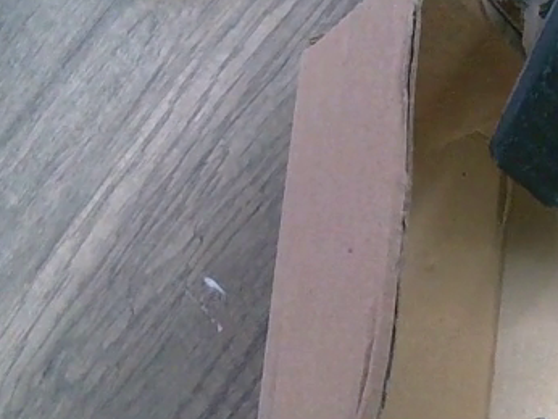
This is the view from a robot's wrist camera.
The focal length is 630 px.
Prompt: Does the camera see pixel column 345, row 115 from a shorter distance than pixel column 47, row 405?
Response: yep

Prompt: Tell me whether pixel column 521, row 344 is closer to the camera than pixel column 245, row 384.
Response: yep

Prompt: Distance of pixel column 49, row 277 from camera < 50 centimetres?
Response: yep

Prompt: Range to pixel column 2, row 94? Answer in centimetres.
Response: 34.2 centimetres

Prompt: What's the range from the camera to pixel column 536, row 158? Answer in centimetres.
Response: 8.7 centimetres

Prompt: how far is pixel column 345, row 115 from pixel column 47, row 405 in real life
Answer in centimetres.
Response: 23.2 centimetres

